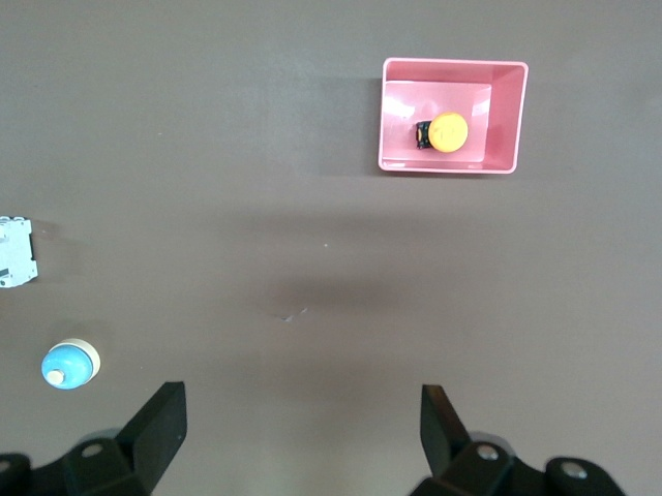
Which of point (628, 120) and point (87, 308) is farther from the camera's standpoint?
point (87, 308)

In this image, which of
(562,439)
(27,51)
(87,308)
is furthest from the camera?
(562,439)

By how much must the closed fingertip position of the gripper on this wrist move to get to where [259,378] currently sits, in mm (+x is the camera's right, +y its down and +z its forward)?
(-91, 117, 382)

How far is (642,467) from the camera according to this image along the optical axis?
59.0 cm

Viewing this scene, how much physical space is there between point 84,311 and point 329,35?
462mm

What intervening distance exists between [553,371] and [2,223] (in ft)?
2.371

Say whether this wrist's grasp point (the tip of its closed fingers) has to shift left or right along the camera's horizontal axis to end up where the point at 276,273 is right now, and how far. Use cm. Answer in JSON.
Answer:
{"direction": "left", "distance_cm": 6.2}

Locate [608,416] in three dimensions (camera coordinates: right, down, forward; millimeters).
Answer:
(395, 241, 570)

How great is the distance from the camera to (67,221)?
49.2 cm

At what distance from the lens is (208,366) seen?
1.774 ft

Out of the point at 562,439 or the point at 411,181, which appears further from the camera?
the point at 562,439

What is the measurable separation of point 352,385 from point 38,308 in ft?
1.400

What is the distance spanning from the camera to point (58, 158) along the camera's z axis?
475 millimetres

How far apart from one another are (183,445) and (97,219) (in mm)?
337

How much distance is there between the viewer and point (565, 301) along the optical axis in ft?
1.732

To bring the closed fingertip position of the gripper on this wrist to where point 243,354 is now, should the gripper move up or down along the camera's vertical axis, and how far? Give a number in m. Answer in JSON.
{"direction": "down", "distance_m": 0.082}

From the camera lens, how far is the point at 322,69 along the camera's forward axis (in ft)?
1.502

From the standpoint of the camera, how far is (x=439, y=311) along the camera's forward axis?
1.732 feet

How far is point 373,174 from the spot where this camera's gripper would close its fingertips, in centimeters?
36.1

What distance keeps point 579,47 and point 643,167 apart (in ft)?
0.555

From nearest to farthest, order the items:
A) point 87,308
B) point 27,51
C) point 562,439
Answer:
point 27,51
point 87,308
point 562,439

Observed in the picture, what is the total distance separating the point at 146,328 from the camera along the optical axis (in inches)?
20.72

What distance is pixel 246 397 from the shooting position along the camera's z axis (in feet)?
1.813

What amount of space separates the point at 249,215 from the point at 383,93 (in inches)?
8.33

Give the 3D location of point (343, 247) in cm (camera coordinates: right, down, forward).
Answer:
(1.3, -0.3, 50.6)

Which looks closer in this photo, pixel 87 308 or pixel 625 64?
pixel 625 64

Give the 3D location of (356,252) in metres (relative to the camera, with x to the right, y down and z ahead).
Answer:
(0.029, 0.004, 0.508)
